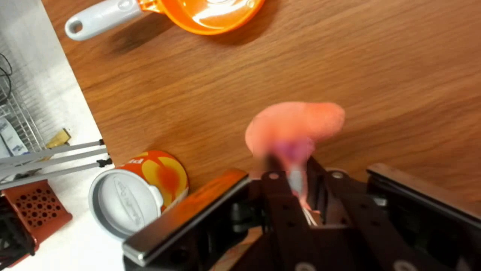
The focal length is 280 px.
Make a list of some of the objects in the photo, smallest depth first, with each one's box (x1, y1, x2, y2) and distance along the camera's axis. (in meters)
- orange pan: [65, 0, 264, 41], 0.227 m
- orange canister: [89, 151, 189, 239], 0.237 m
- metal wire rack: [0, 76, 45, 152], 1.204 m
- red plastic basket: [2, 180, 73, 251], 1.231 m
- yellow object: [41, 128, 71, 161], 1.251 m

